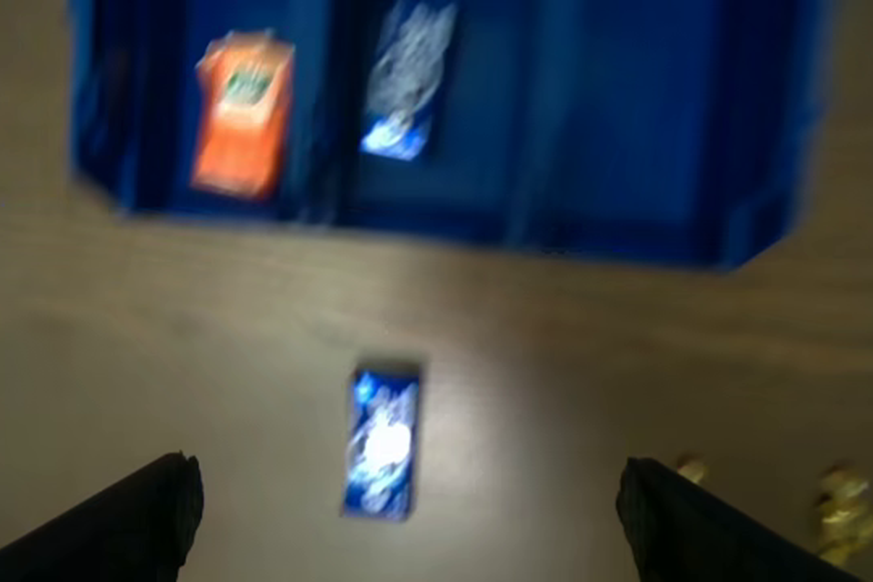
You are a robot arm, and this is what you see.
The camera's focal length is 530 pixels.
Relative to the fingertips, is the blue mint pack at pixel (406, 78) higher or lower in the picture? Higher
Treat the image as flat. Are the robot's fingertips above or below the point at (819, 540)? Above
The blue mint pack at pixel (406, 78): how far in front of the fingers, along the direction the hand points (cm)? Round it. 21 cm
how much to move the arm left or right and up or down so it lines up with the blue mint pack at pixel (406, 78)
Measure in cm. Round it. Left by 1 cm; up by 4 cm
